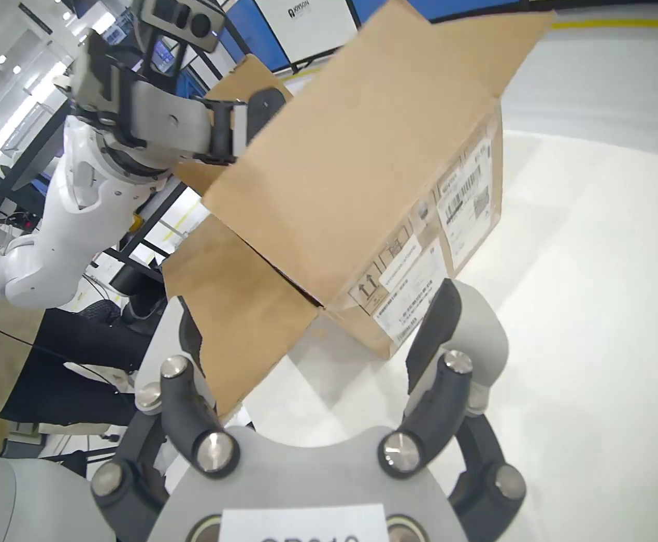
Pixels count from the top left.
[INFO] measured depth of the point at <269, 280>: 0.245 meters.
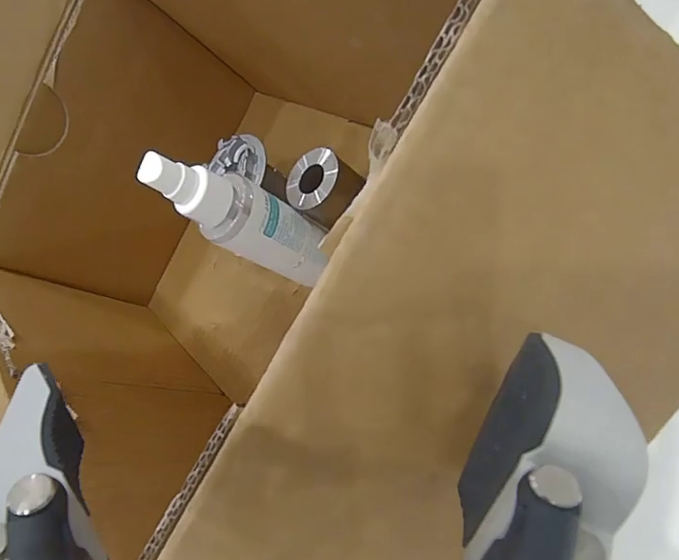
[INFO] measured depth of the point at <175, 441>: 0.254 meters.
